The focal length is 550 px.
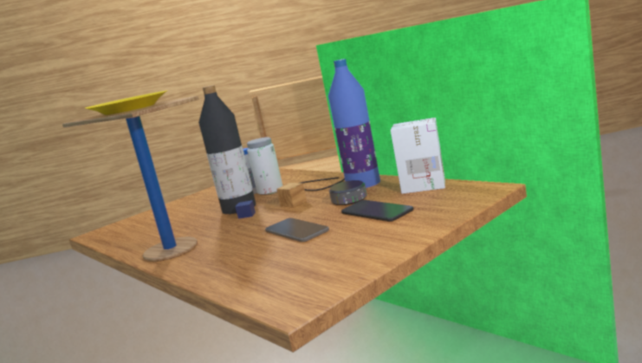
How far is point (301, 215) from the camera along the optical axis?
1222mm

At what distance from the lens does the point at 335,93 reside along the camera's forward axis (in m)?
1.28

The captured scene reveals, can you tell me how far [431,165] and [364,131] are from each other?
19.9 cm

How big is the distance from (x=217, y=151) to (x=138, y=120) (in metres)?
0.25

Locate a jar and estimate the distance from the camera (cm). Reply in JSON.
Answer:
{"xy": [264, 165], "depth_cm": 143.0}

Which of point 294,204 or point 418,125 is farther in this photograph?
point 294,204

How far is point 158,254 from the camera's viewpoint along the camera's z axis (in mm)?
1138

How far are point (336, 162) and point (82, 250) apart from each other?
1.36m

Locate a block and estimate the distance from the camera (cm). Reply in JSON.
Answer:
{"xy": [245, 210], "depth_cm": 128.7}

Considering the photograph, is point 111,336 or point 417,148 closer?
point 417,148

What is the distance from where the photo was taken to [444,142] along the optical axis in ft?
5.43

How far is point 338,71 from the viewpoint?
128.8cm

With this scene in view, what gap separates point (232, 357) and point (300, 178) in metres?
0.79

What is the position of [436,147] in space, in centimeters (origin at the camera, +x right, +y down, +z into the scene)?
(25.0, -7.3, 117.4)

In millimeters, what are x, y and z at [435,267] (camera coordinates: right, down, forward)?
(390, 292, 1851)

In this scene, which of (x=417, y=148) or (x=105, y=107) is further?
(x=417, y=148)

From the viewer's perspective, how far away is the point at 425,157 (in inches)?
46.65

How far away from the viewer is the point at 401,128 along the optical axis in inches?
46.41

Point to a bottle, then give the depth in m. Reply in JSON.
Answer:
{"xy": [224, 152], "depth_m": 1.309}

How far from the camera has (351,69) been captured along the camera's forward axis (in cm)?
185.1
